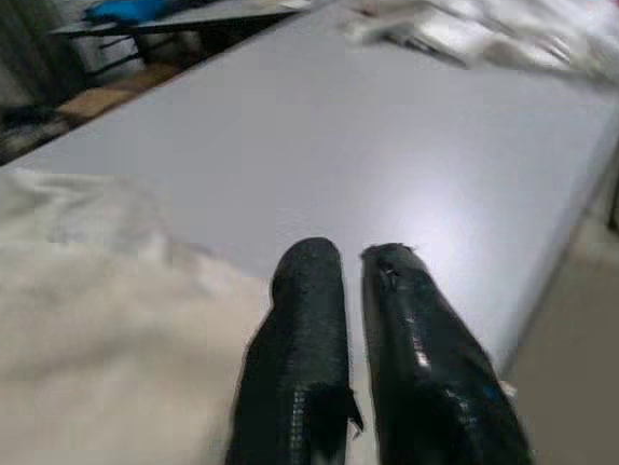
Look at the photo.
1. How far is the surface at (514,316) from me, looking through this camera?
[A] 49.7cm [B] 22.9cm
[B]
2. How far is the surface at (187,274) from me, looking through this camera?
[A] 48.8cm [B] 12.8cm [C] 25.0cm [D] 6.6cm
[C]
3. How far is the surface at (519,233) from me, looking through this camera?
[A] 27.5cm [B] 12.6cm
[A]
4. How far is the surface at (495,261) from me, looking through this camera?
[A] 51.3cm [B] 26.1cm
[B]
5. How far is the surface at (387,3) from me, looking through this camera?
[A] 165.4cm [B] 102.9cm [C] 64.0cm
[C]
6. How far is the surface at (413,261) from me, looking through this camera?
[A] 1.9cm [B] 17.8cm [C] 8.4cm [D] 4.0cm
[C]
